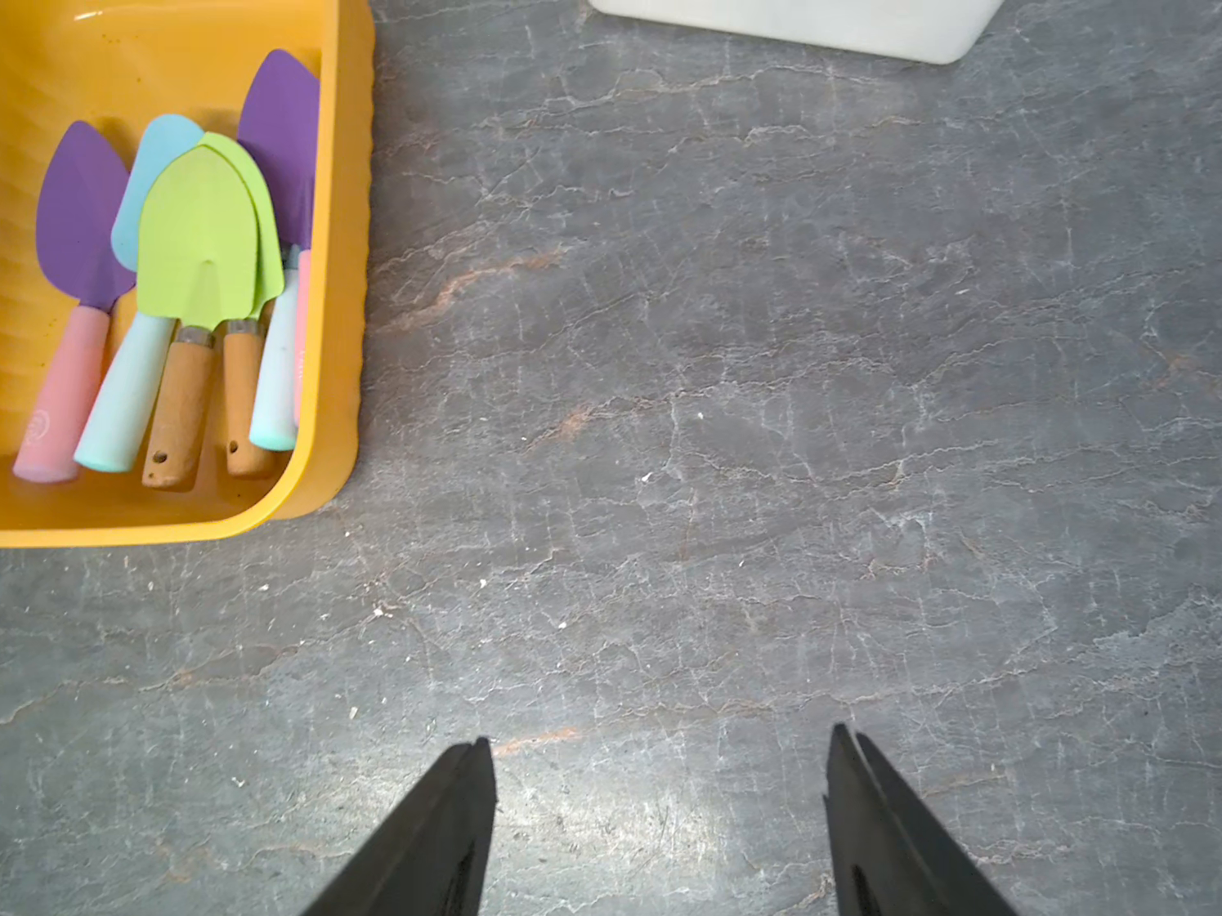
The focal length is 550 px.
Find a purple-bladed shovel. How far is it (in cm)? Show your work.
Position in the image: (86, 175)
Edge pixels: (64, 480), (97, 131)
Size in pixels = √((97 − 64)² + (480 − 131)²) = 351 px
Real size ≈ 20.8 cm
Distance = focal length × real size ÷ size in pixels = 550 × 20.8 ÷ 351 = 32.6 cm
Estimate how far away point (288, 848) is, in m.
0.31
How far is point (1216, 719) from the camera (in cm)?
30.4
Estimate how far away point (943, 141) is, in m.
0.35
